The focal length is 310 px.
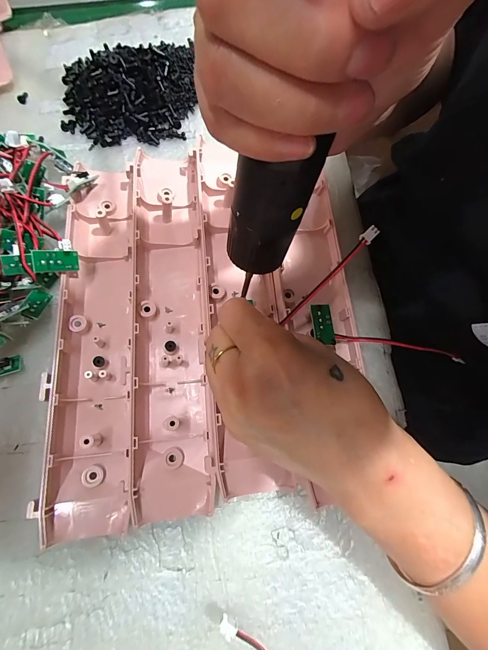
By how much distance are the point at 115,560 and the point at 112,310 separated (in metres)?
0.167

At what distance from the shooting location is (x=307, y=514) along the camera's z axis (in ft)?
0.650

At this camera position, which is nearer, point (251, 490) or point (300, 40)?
point (300, 40)

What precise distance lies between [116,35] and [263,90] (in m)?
0.376

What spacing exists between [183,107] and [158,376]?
0.835ft

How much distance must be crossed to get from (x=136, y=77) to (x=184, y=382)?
0.280m

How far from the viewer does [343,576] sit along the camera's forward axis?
18.8cm

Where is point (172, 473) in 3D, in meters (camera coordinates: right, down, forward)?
(-0.046, 0.096, 0.201)

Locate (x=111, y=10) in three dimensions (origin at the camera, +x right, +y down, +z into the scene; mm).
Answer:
(-150, -358, 354)

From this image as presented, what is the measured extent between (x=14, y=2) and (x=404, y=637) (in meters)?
0.692

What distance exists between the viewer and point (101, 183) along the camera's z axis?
0.880 ft

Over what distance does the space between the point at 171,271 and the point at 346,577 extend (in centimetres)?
23.7

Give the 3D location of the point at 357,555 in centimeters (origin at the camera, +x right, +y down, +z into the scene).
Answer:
(6.9, 14.1, 19.0)

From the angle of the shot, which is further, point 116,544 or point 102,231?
point 102,231

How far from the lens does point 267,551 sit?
0.640ft

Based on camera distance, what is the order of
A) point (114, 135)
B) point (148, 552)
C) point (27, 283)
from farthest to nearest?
point (114, 135) → point (27, 283) → point (148, 552)

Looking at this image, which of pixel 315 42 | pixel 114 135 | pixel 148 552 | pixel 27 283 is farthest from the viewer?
pixel 114 135

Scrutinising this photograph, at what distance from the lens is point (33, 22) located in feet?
1.169

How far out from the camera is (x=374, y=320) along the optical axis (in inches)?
9.21

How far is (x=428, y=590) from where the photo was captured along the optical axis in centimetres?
14.4

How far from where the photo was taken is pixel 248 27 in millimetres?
75

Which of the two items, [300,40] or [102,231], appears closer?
[300,40]

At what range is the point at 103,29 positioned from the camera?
0.335 metres
